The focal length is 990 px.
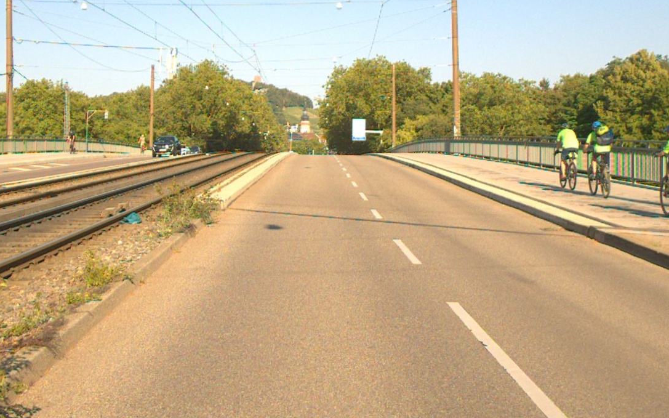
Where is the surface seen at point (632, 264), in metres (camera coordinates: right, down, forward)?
(3.85, 0.68, 12.93)

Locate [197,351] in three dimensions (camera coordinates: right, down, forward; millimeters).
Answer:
(-1004, 996, 7381)

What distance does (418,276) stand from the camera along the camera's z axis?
11466 mm

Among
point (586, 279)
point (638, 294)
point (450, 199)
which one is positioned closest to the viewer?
point (638, 294)

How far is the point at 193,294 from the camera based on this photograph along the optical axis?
10.0 m

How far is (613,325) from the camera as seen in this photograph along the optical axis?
8.68m

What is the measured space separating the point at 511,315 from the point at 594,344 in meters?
1.43

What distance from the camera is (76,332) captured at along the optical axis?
297 inches

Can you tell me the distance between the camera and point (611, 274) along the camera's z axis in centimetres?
1191

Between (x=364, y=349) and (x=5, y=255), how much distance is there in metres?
7.03

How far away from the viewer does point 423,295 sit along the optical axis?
1018 centimetres

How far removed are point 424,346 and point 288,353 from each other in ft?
3.48

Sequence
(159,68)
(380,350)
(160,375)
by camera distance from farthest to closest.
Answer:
(159,68) > (380,350) > (160,375)

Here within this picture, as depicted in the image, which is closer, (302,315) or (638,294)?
(302,315)

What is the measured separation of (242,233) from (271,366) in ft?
31.4

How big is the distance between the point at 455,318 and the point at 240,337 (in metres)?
2.08

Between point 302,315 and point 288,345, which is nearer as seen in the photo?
point 288,345

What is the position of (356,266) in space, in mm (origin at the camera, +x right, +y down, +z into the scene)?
(274, 669, 12274)

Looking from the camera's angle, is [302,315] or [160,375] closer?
[160,375]

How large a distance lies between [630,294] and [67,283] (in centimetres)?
580

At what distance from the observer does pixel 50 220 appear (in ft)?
58.5

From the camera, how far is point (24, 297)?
30.0 ft

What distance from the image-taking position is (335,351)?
7449 millimetres
